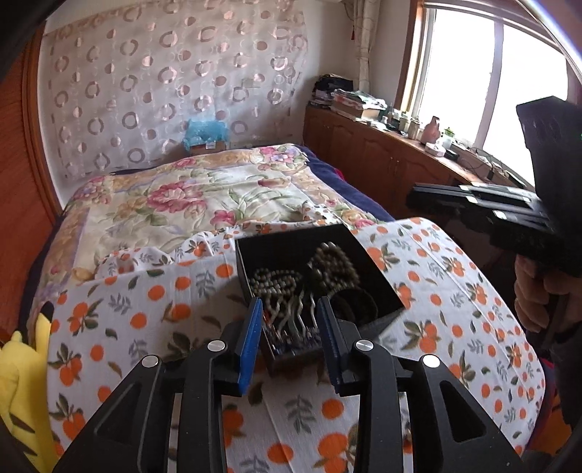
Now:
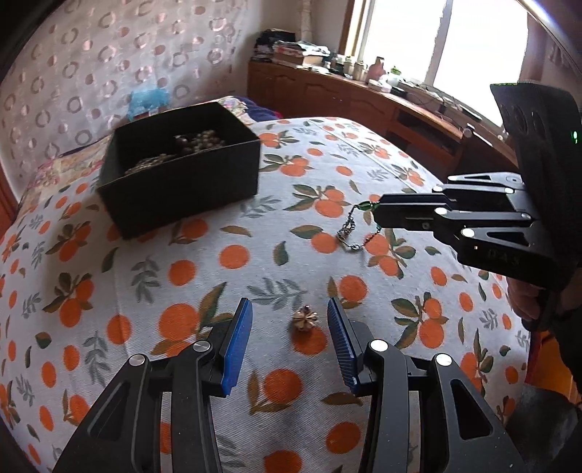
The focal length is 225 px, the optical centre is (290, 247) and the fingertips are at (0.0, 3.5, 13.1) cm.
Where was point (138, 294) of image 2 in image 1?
[296, 427]
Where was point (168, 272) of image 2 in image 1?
[320, 409]
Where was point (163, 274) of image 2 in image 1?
[316, 410]
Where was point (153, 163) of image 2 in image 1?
[282, 288]
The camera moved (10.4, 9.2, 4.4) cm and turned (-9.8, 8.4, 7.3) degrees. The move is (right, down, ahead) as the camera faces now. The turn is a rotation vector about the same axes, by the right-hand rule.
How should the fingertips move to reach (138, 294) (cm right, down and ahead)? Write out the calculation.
Same point in image 1: (296, 427)
Lens distortion: too large to triangulate
Estimated depth ≈ 12.5 cm
Right of the camera ≈ -10.4 cm
Down from the camera ≈ 3.2 cm
Offset = (right, down, depth) - fingertips = (-10.4, 3.2, 12.5) - (0.0, 3.5, 13.1) = (-10.4, -0.3, -0.6) cm
Between the fingers? no
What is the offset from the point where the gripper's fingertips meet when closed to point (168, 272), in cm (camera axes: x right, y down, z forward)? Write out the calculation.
Same point in image 1: (320, 409)
Lens distortion: too large to triangulate
Estimated depth ≈ 14.0 cm
Right of the camera ≈ -8.6 cm
Down from the camera ≈ 1.8 cm
Offset = (right, down, depth) - fingertips = (-8.6, 1.8, 14.0) - (0.0, 3.5, 13.1) = (-8.6, -1.7, 0.9) cm
Between the fingers? no
